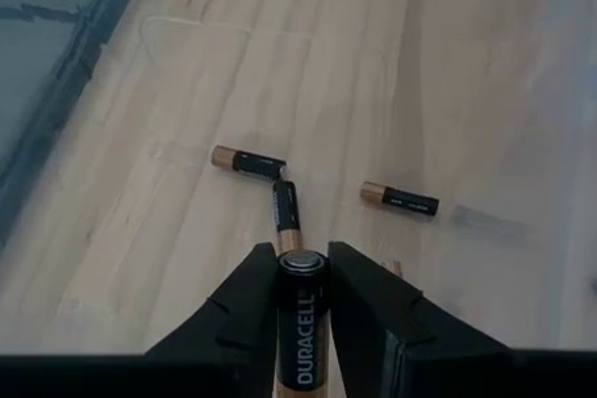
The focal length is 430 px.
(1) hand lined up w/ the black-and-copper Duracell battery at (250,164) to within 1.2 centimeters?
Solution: No
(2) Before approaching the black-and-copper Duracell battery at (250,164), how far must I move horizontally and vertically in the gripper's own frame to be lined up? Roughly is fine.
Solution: 1 centimeter to the left, then 2 centimeters down
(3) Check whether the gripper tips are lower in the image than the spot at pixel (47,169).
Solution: Yes
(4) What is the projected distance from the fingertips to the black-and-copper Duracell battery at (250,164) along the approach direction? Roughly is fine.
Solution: Approximately 16 centimeters
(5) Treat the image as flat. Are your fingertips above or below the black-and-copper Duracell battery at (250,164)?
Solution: Below
